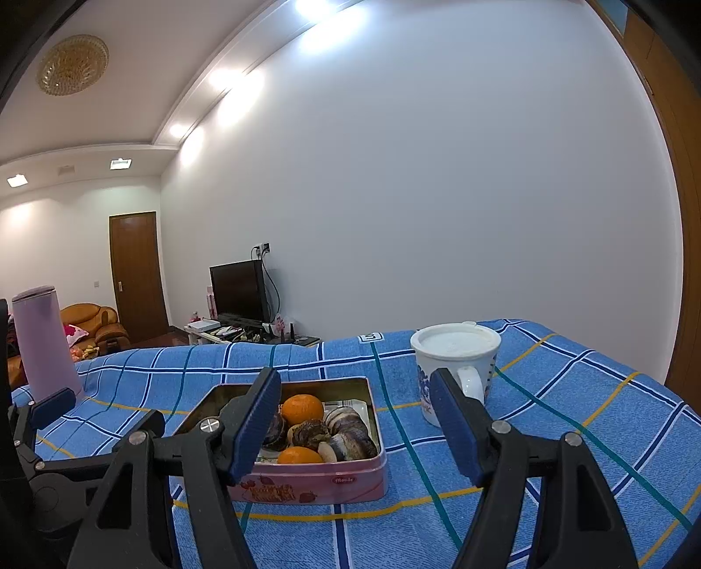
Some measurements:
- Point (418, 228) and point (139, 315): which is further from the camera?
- point (139, 315)
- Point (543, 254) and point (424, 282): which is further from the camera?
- point (424, 282)
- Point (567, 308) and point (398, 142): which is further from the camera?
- point (398, 142)
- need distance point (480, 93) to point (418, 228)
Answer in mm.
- 761mm
